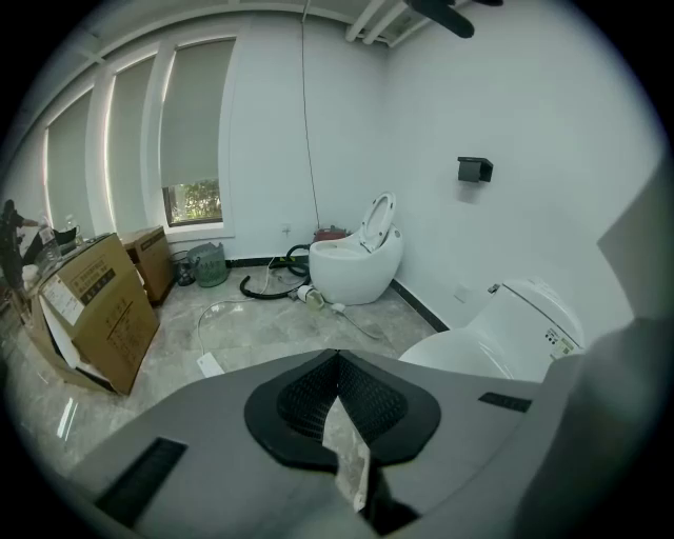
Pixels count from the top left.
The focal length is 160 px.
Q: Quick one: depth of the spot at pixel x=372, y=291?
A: 115.5 centimeters
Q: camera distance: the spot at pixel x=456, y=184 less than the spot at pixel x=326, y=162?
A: yep
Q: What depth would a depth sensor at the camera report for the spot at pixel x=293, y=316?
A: 106.6 centimeters
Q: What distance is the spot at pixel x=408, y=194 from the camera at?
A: 120.7 centimeters
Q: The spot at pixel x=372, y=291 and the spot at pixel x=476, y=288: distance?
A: 69.0 centimeters
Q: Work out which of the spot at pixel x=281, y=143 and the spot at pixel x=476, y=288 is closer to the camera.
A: the spot at pixel x=476, y=288
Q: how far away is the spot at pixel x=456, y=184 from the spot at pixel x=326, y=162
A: 117.0 centimeters
